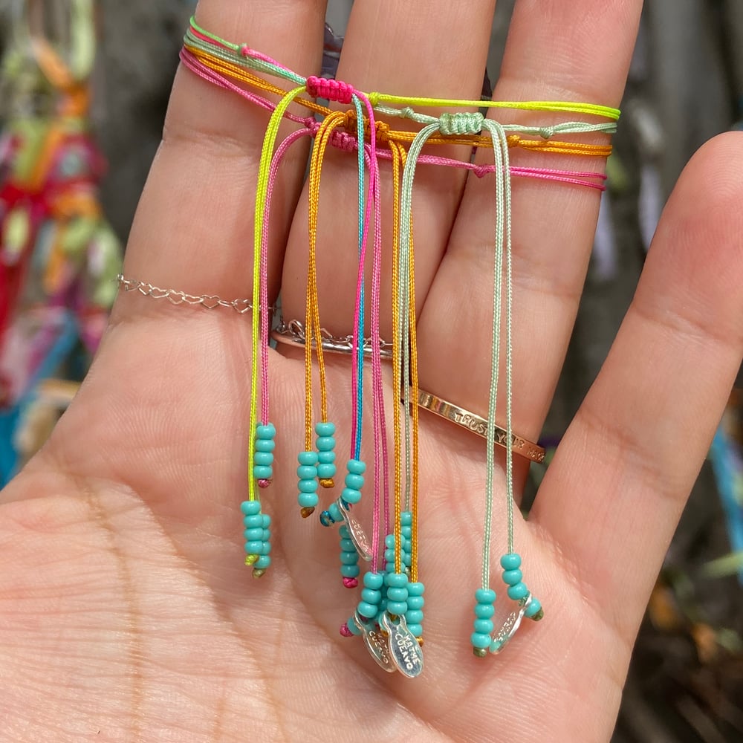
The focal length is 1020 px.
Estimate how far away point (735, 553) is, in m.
0.192
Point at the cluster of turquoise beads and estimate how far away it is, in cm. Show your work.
Pixel: (256, 537)
Endpoints: (252, 501), (260, 576)
Span in the image = sqrt((260 - 252)**2 + (576 - 501)**2) = 75 px
Real span ~ 1.1 cm
Distance = focal length * real span / span in the image = 1020 * 1.1 / 75 = 15.0 cm
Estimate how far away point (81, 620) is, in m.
0.146
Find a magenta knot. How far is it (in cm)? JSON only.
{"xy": [330, 89], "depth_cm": 15.6}
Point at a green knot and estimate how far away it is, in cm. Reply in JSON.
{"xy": [461, 123], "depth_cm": 15.5}
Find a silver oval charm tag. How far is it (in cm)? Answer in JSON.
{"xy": [403, 647], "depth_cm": 13.9}
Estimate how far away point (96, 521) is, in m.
0.154
